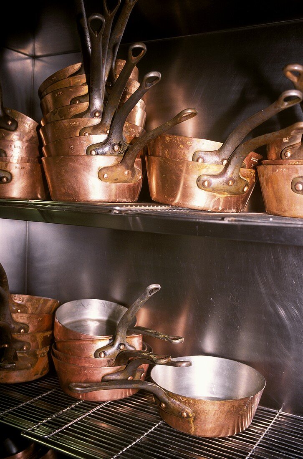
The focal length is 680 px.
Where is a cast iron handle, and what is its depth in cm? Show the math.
Position in the image: (138, 384)
Edges: (70, 383), (193, 412)
Span in pixels = sqrt((193 - 70)**2 + (412 - 383)**2) = 126 px
Real span ~ 21.8 cm
Distance from the camera = focal length * real span / span in pixels = 680 * 21.8 / 126 = 117.7 cm
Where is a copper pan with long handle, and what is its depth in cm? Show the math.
Position in the image: (198, 395)
Edges: (70, 385), (260, 398)
Span in pixels = sqrt((260 - 70)**2 + (398 - 385)**2) = 190 px
Real span ~ 34.3 cm
Distance from the camera = focal length * real span / span in pixels = 680 * 34.3 / 190 = 122.8 cm
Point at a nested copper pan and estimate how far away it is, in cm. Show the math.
Position in the image: (187, 188)
Edges: (147, 175), (248, 198)
Span in pixels = sqrt((248 - 147)**2 + (198 - 175)**2) = 104 px
Real span ~ 17.6 cm
Distance from the camera = focal length * real span / span in pixels = 680 * 17.6 / 104 = 115.1 cm
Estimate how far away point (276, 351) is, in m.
1.306
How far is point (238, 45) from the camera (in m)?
1.342
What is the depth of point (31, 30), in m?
1.590
